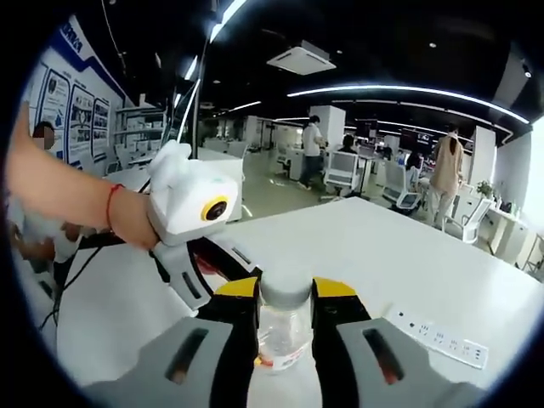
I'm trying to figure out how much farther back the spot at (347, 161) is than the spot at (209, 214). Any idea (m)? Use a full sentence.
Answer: The distance from the camera to the spot at (347, 161) exceeds that to the spot at (209, 214) by 2.39m.
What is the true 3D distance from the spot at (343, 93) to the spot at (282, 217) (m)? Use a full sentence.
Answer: The distance of the spot at (343, 93) from the spot at (282, 217) is about 4.97m.
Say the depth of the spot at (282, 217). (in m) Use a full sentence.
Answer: The range from the camera to the spot at (282, 217) is 0.59m.
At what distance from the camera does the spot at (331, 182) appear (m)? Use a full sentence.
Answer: The distance between the camera and the spot at (331, 182) comes out to 2.67m.
